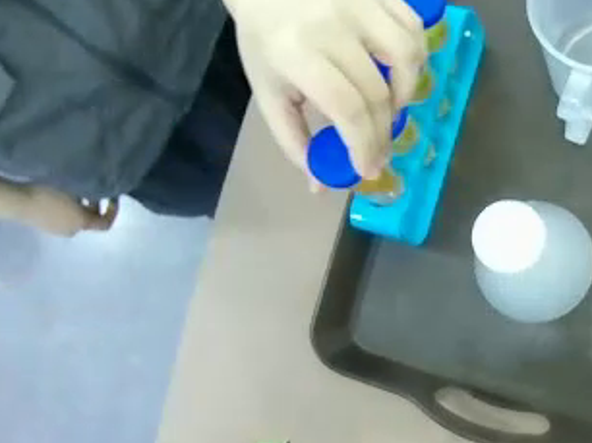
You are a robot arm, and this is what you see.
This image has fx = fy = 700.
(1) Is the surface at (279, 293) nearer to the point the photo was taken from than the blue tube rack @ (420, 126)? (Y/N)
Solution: N.
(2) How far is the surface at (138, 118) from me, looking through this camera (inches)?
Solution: 28.2
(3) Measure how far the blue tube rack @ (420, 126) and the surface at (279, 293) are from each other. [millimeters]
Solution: 181
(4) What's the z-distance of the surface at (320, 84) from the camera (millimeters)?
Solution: 347
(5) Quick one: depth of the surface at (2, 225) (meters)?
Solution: 2.003
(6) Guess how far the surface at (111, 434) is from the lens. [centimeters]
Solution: 171.0
